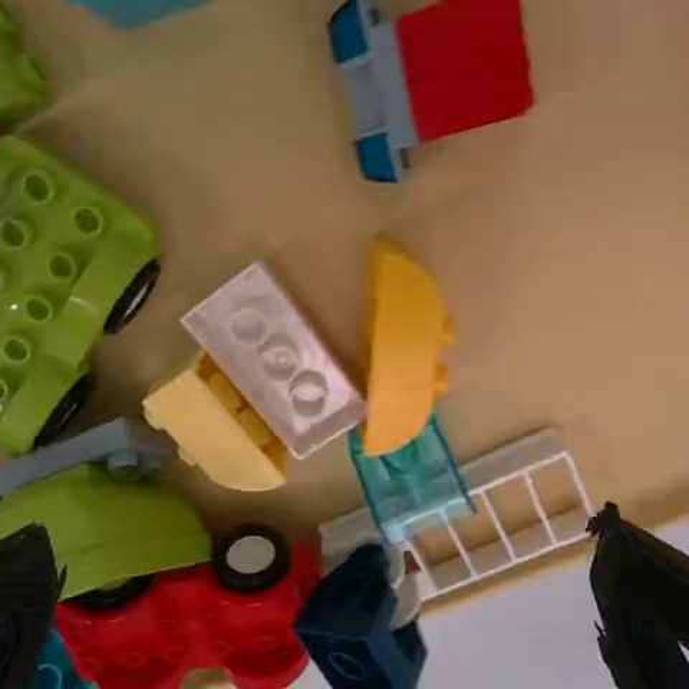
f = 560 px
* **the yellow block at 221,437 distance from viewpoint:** 17 centimeters
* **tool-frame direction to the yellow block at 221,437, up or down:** down
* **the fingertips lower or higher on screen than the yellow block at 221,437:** lower
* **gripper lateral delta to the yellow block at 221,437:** 3 centimeters to the left
